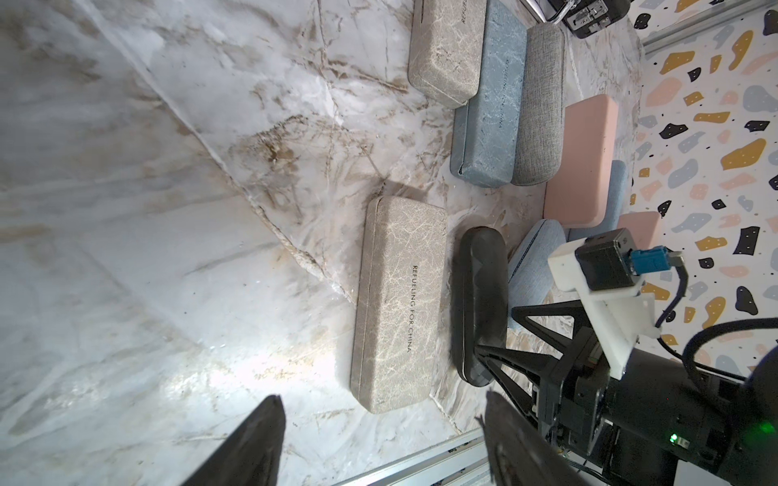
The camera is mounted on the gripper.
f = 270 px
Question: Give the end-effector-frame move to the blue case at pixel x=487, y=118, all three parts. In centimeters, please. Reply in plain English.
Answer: About 10.0 centimetres right, 7.7 centimetres up and 22.7 centimetres forward.

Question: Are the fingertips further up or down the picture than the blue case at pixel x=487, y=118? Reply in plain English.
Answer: In the picture, the fingertips appear further down.

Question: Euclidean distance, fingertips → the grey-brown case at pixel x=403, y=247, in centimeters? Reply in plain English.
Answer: The fingertips are 13.0 centimetres from the grey-brown case at pixel x=403, y=247.

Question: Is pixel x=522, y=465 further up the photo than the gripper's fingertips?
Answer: No.

